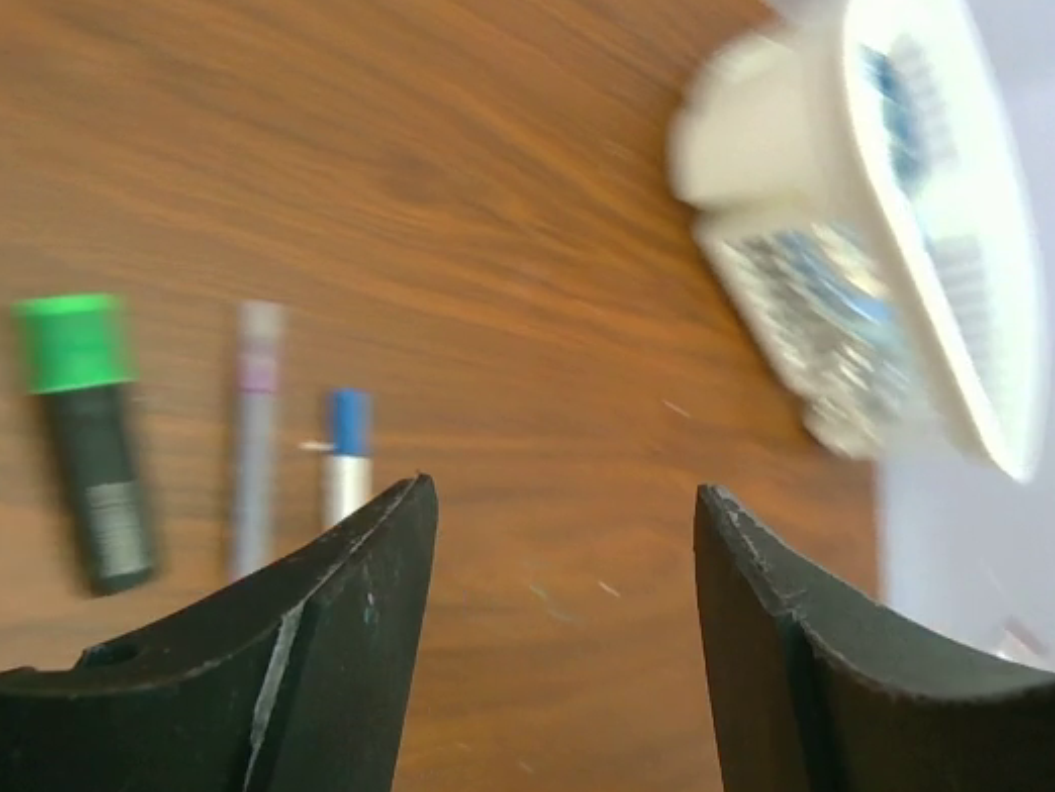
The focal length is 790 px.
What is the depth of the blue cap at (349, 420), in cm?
35.4
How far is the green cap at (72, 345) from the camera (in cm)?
27.7
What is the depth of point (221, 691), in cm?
6.4
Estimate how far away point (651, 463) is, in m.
0.53
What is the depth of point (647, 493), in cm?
52.5
